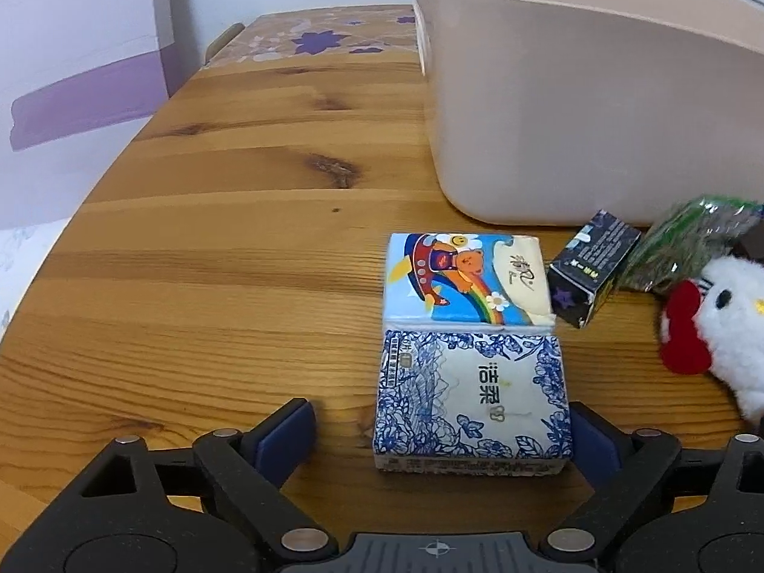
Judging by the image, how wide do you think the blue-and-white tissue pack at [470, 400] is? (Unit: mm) About 63 mm.
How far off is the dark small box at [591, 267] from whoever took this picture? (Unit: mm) About 180 mm.
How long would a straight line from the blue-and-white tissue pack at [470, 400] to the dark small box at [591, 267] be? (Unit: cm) About 7.9 cm.
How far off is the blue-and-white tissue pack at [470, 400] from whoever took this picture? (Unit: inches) About 5.7 in.
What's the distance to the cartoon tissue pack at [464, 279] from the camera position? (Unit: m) About 0.175 m.
